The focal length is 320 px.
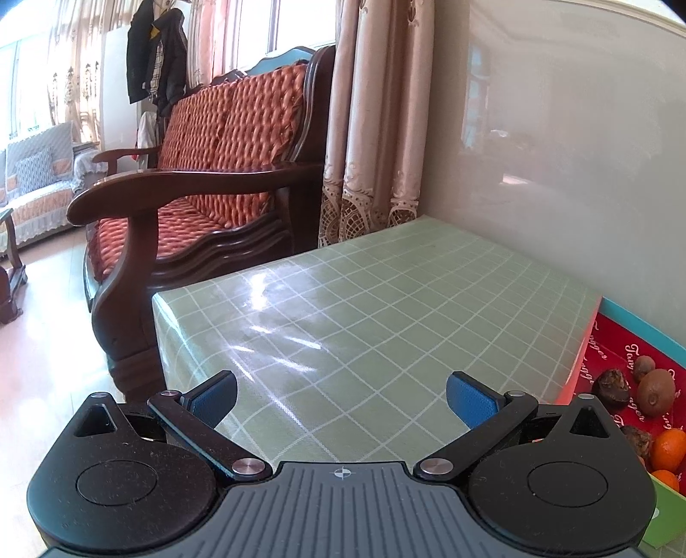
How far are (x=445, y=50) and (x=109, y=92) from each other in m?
2.684

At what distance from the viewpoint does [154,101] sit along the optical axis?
1.450 metres

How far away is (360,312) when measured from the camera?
32.2cm

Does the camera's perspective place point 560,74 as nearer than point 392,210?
Yes

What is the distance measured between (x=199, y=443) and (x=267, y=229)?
0.720 metres

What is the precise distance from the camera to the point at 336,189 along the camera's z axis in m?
0.633

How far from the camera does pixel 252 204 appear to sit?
2.596ft

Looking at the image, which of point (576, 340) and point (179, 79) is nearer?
point (576, 340)

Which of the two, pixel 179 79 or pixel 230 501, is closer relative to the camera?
pixel 230 501

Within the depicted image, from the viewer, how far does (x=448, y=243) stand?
50.8 cm

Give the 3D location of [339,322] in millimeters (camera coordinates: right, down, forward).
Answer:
(-4, 24, 304)

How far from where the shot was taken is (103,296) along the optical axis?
1.632 feet

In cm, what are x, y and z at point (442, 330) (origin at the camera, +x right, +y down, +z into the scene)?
(9.8, 3.2, 30.7)

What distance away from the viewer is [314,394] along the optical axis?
0.745 feet

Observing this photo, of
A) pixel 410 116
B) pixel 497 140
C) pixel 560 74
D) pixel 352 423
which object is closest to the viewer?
pixel 352 423

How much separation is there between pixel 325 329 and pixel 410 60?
1.779ft

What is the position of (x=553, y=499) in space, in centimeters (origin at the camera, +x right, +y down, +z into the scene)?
(4.1, 3.9, 4.3)

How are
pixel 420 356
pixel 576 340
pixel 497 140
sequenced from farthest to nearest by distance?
pixel 497 140 → pixel 576 340 → pixel 420 356

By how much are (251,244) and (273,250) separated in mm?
55

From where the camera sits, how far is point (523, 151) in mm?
468

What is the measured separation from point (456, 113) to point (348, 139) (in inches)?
8.86

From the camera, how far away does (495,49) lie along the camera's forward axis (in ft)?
1.365

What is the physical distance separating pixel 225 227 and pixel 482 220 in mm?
727
